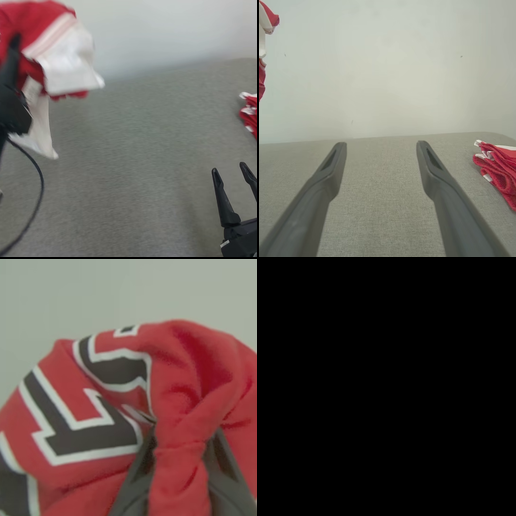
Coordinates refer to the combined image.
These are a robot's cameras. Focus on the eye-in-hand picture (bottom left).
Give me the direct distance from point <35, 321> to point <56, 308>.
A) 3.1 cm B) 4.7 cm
A
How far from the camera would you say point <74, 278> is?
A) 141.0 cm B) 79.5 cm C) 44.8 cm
C
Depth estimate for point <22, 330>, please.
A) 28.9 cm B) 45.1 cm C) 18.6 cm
B
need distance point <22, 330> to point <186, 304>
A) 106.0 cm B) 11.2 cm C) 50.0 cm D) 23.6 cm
D
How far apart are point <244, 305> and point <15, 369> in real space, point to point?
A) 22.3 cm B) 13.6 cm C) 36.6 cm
C
